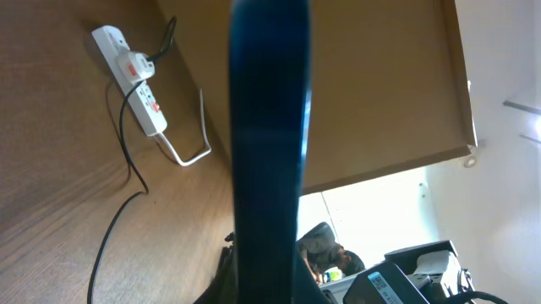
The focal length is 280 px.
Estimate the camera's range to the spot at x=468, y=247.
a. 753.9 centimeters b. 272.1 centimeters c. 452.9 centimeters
b. 272.1 centimeters

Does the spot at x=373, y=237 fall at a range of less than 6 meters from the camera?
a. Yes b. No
a. Yes

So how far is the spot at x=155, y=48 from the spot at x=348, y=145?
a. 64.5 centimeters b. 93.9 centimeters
a. 64.5 centimeters

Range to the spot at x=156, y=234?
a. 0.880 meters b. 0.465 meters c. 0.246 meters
b. 0.465 meters

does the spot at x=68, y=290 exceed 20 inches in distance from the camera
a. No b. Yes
a. No

